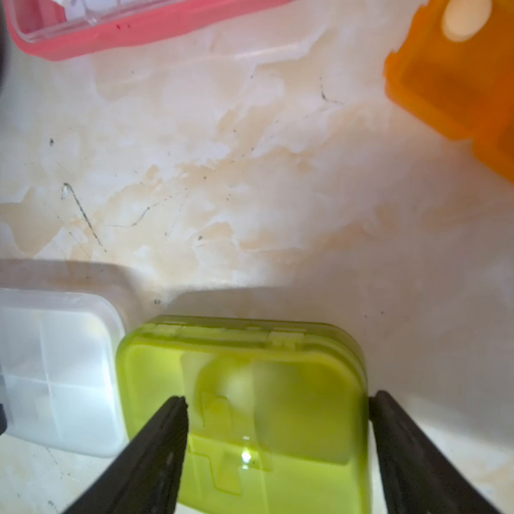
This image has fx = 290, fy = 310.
**Question:** Is the robot hand farther left than the pink pillbox near (143, 22)? Yes or no?
**Answer:** No.

**Question:** Would a 3 cm advance along the gripper axis leave the fingertips short of the level of the pink pillbox near (143, 22)? Yes or no?
**Answer:** Yes.

